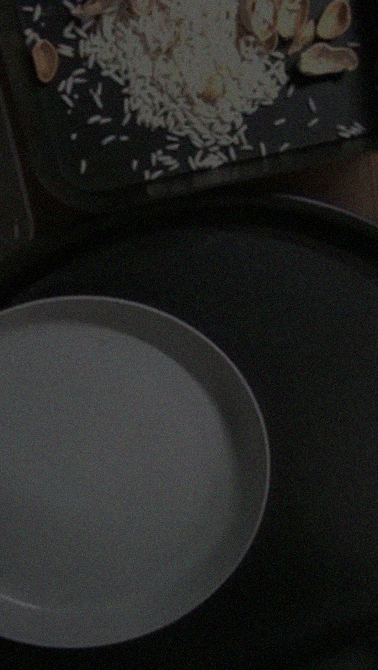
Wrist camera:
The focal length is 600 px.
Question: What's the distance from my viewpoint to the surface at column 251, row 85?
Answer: 290 mm

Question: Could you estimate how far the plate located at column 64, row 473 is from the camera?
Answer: 309 mm

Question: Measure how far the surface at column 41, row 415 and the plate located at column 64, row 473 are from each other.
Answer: 34 mm

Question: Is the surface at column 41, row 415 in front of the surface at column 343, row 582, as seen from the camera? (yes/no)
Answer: yes

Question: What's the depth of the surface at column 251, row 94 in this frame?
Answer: 291 mm

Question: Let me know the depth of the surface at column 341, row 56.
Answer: 293 mm

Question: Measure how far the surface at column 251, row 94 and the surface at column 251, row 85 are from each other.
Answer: 4 mm

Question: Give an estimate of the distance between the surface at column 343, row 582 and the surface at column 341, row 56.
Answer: 288 mm

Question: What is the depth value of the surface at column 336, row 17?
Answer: 290 mm

